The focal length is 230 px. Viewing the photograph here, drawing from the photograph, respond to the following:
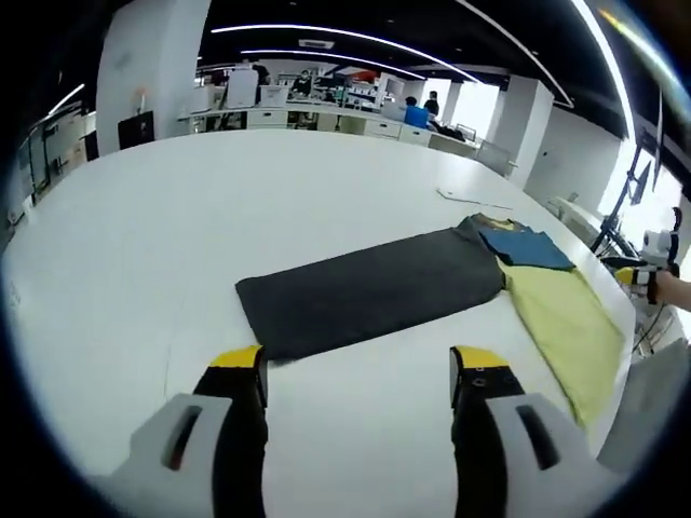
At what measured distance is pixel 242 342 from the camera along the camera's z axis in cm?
15.3

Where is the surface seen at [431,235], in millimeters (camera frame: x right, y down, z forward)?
(113, -26, 327)

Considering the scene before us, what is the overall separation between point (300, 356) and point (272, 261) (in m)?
0.111

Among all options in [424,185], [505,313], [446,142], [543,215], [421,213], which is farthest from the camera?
[446,142]

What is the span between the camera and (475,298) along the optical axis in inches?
9.37

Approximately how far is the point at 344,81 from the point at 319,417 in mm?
6331

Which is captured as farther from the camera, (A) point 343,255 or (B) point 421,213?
(B) point 421,213

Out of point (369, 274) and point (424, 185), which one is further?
point (424, 185)

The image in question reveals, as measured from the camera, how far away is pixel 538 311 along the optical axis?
23.2cm

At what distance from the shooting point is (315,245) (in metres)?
0.263

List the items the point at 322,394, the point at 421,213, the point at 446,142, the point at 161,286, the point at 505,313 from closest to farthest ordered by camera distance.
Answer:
1. the point at 322,394
2. the point at 161,286
3. the point at 505,313
4. the point at 421,213
5. the point at 446,142

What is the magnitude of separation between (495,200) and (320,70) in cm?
678.0

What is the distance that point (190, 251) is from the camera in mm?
212

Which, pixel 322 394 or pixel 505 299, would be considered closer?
pixel 322 394

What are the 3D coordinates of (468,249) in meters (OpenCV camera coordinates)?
(0.171, -0.006, 0.319)

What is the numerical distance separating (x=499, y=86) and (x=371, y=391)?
21.319 ft

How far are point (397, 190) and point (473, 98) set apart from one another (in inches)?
254.72

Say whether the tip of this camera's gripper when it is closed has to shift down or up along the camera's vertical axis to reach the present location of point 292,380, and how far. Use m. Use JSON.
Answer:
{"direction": "down", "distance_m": 0.040}

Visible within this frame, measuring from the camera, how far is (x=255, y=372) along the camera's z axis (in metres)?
0.080

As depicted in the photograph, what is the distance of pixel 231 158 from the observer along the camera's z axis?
1.536 ft

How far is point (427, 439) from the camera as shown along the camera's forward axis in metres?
0.116

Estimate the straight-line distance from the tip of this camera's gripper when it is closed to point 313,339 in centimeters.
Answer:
5.7

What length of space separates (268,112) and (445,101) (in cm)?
597.2

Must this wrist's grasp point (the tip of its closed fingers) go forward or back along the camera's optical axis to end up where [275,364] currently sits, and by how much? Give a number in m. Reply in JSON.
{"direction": "forward", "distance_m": 0.023}

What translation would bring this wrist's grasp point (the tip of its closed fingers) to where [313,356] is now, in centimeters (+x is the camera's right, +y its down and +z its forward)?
(-3.0, 2.8, 3.5)

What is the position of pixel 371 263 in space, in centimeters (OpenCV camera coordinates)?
(1.8, 1.2, 25.5)

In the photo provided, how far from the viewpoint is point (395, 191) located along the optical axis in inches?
17.41
